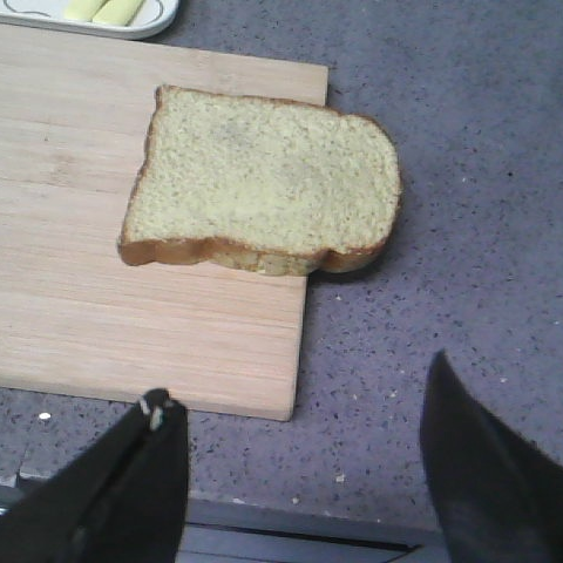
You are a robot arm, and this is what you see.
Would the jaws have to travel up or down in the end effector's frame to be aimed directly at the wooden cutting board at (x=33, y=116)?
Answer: Up.
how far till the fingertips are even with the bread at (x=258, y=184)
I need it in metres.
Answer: 0.205 m.
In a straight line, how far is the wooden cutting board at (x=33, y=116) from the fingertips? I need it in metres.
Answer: 0.300 m.
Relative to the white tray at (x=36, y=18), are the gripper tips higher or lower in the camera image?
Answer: Lower.
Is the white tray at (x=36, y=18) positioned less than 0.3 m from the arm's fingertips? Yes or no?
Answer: No.
